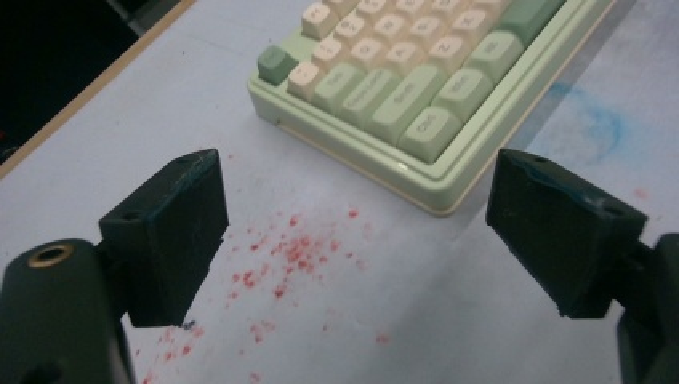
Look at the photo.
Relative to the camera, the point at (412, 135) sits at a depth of 14.2 cm.
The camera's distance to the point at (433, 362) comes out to 12.3 cm.
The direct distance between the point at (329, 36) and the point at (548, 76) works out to 11.6 cm.
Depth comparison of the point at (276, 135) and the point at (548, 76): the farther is the point at (276, 135).
